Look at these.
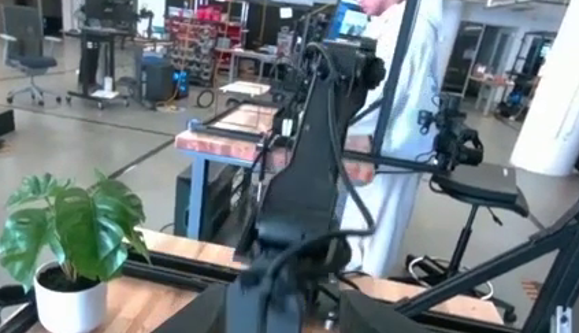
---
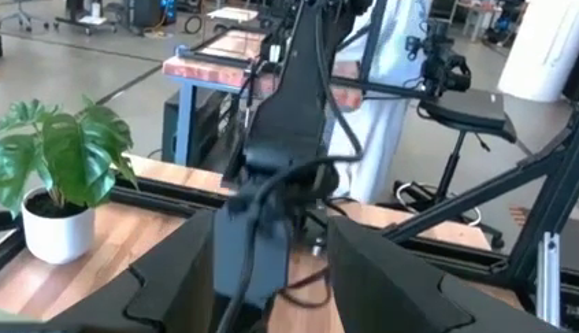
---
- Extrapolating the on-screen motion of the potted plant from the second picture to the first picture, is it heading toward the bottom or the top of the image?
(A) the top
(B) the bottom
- (B)
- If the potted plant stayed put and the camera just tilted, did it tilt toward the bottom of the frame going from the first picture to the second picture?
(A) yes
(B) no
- (A)
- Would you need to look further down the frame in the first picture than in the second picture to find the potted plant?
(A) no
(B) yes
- (B)
